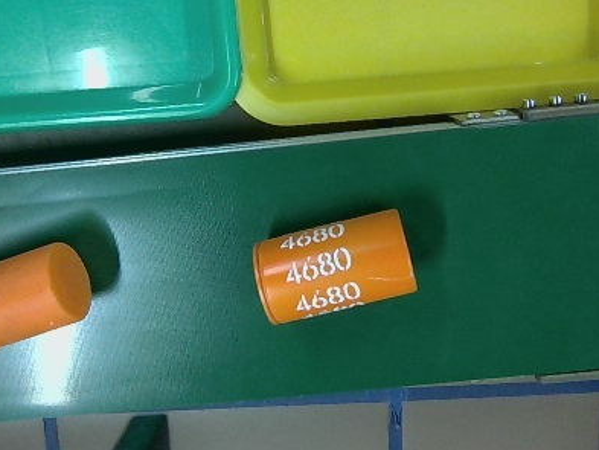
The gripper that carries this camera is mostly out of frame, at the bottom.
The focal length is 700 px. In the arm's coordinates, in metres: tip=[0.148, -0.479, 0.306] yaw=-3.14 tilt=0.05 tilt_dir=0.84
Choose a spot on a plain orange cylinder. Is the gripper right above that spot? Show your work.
Plain orange cylinder: at (8, 301)
Going straight down, the gripper lands at: (363, 225)
Gap right in the image ≈ -0.192 m
Gap up in the image ≈ -0.037 m
Image right, in the arm's axes = (cos(yaw), sin(yaw)) = (cos(-3.14), sin(-3.14)) = (-1.000, -0.002)
Image up, in the arm's axes = (-sin(yaw), cos(yaw)) = (0.002, -1.000)
Move = gap right * image right + gap up * image up = -0.192 * (-1.000, -0.002) + (-0.037) * (0.002, -1.000) = (0.192, 0.037) m
Goal = tip + move = (0.148, -0.479) + (0.192, 0.037) = (0.340, -0.442) m
Length of the move = sqrt(0.192^2 + 0.037^2) = 0.196 m
Lined up (within 0.02 m)? 0.196 >= 0.02, so no
